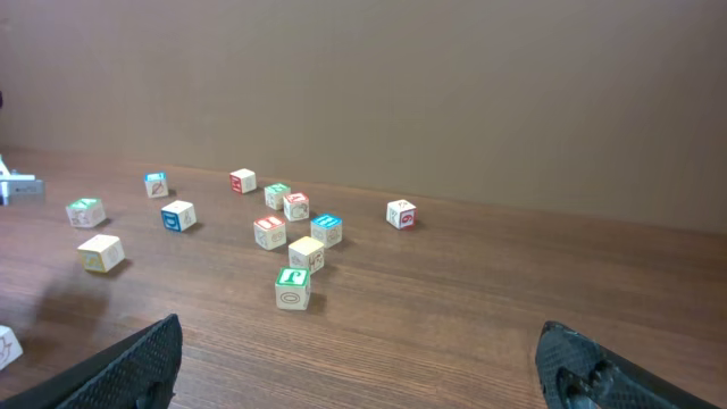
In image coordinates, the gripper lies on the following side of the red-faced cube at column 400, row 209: left.
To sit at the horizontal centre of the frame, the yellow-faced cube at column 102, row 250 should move right.
